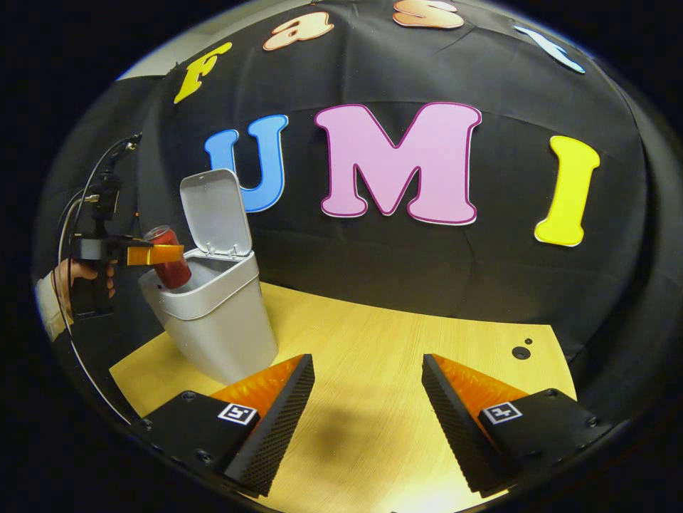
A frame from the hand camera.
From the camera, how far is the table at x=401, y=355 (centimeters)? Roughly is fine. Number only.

50

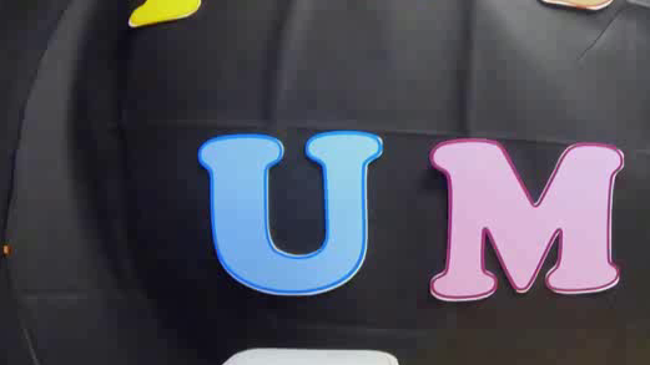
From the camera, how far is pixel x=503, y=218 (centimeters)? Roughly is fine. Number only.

62

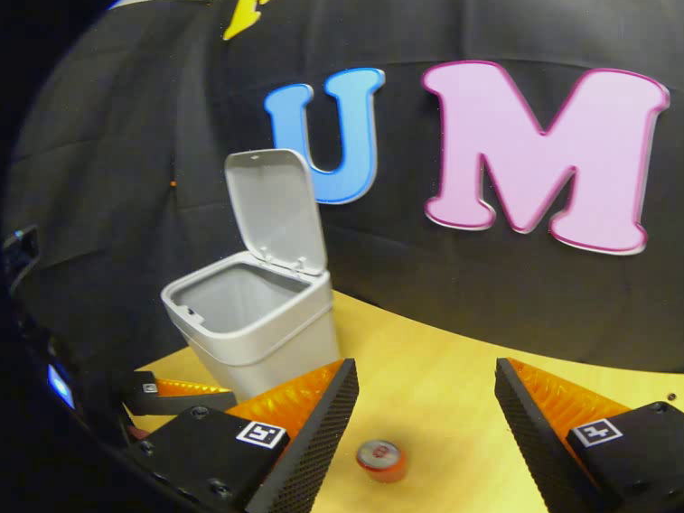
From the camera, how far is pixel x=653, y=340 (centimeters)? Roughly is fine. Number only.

28

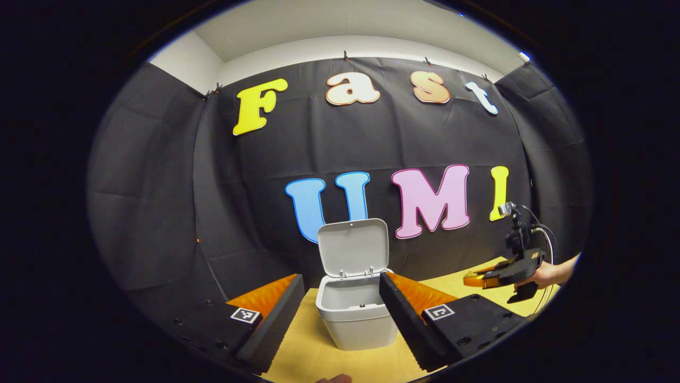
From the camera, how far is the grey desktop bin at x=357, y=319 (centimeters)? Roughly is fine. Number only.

31

